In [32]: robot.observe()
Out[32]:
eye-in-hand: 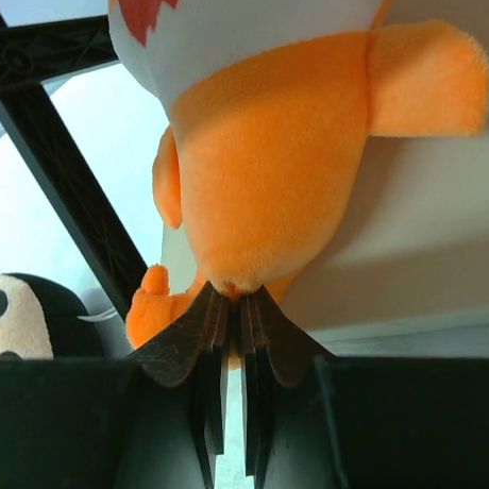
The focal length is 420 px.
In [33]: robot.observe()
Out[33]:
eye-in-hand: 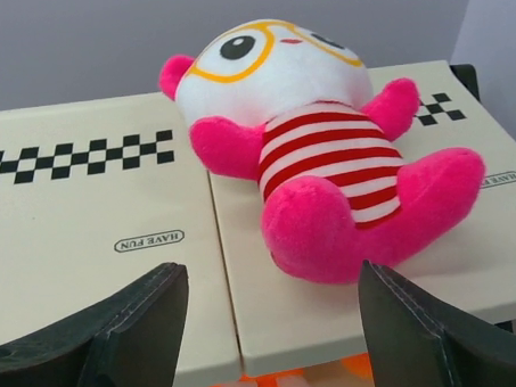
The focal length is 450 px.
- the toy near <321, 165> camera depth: 21.5 centimetres.
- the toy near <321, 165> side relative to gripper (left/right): Right.
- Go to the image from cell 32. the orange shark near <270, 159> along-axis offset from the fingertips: 1.3 centimetres.
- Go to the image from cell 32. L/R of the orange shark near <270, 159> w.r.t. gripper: Right.
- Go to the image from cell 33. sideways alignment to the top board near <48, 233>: 13.5 centimetres left.
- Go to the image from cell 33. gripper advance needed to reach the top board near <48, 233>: 8.3 centimetres.
